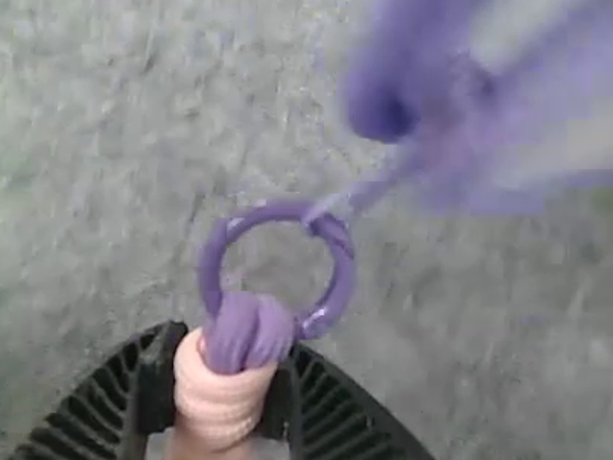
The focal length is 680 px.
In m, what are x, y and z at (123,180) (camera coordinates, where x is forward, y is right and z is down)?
(0.276, -0.075, -0.020)

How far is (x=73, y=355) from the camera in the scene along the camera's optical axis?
9.74 inches

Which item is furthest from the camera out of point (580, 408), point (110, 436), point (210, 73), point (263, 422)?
point (210, 73)

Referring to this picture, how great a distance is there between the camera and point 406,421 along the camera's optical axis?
0.25m

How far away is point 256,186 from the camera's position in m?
0.28

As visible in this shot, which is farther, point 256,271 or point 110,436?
point 256,271

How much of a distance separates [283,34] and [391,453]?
246mm

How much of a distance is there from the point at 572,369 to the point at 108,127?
0.674 ft

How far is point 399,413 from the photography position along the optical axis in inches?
9.77

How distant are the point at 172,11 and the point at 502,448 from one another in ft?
0.75

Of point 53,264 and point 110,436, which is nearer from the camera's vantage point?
point 110,436

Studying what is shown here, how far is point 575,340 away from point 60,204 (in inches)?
8.08

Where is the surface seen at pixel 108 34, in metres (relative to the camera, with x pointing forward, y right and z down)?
(0.303, -0.089, -0.088)

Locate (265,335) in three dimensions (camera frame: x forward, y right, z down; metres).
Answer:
(0.120, -0.007, 0.018)

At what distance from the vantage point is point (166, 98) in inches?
11.52

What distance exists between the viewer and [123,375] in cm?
11.2

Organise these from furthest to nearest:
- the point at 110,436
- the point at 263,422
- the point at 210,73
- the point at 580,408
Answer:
the point at 210,73
the point at 580,408
the point at 263,422
the point at 110,436

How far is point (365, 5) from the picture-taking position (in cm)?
32.0

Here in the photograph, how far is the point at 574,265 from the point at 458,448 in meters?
0.09

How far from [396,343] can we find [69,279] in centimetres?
12.6

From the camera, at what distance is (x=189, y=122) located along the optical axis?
28.8 centimetres

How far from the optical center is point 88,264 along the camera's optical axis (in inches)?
10.28
